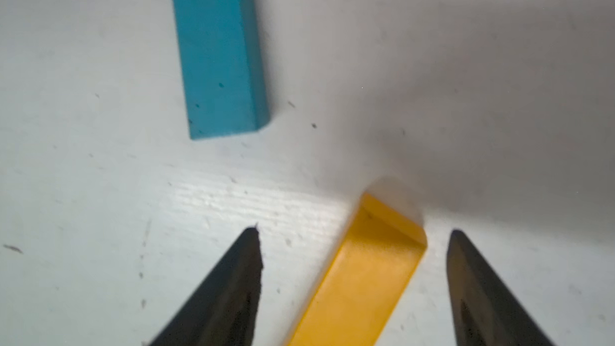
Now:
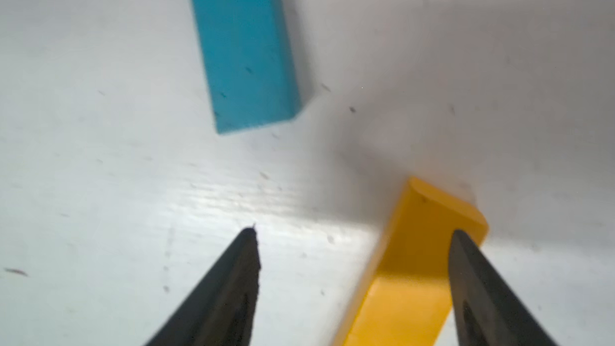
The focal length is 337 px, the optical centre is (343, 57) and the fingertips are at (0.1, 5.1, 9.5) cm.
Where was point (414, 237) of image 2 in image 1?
[360, 248]
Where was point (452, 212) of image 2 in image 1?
[393, 229]
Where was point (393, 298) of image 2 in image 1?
[337, 303]
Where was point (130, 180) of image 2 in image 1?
[115, 175]
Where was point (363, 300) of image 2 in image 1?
[311, 301]
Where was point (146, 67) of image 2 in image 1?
[135, 76]
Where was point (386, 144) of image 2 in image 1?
[342, 159]
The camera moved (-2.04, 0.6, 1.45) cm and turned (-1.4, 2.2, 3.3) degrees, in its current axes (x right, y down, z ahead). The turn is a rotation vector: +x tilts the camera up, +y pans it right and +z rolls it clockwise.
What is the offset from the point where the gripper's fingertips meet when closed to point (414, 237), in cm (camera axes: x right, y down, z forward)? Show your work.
Same point in image 1: (360, 248)
Lens distortion: small
Corrected for the turn = (360, 248) rotated by (1.4, -2.2, -3.3) degrees = (357, 236)
Disparity in x = 357 - 414 = -57 px
Pixels from centre = 357 - 343 = 14 px
Depth = (focal length × move right - pixels from centre × move ahead) / disparity = (337 × (-2.04) - 14 × 1.45) / (-57) = (-687.48 - 20.3) / (-57) = -707.78 / (-57) = 12.4 cm
Right of the camera ≈ 2.6 cm
Down from the camera ≈ 6.2 cm
Offset = (right, down, depth) - fingertips = (2.6, 6.2, 12.4) - (0.1, 5.1, 9.5) = (2.5, 1.1, 2.9) cm
If I closed now, would that point be between the fingertips? no
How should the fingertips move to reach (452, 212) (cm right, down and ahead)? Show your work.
Same point in image 1: (393, 229)
Lens distortion: small
Corrected for the turn = (393, 229) rotated by (1.4, -2.2, -3.3) degrees = (389, 215)
Disparity in x = 389 - 452 = -63 px
Pixels from centre = 389 - 343 = 46 px
Depth = (focal length × move right - pixels from centre × move ahead) / disparity = (337 × (-2.04) - 46 × 1.45) / (-63) = (-687.48 - 66.7) / (-63) = -754.18 / (-63) = 12.0 cm
Right of the camera ≈ 3.9 cm
Down from the camera ≈ 5.2 cm
Offset = (right, down, depth) - fingertips = (3.9, 5.2, 12.0) - (0.1, 5.1, 9.5) = (3.8, 0.1, 2.5) cm
If I closed now, would that point be between the fingertips? no
